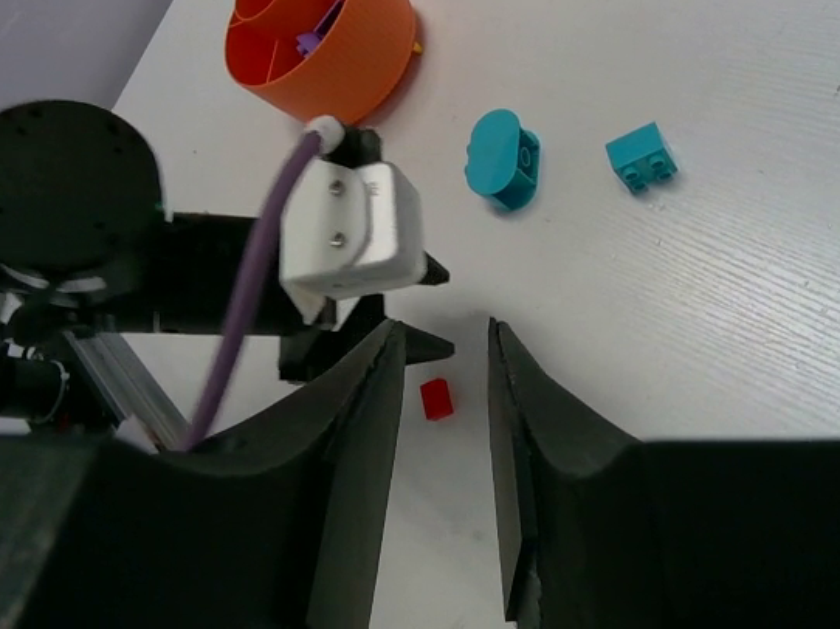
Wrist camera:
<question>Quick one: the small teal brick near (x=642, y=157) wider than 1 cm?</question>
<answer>Yes.</answer>
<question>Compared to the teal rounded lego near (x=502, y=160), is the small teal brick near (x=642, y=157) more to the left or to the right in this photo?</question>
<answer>Right.</answer>
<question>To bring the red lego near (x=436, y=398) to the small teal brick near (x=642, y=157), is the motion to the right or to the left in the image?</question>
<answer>Right.</answer>
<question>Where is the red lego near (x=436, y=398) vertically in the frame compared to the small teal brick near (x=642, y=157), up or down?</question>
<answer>Down.</answer>
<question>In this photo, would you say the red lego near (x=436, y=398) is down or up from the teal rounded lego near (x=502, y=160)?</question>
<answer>Down.</answer>
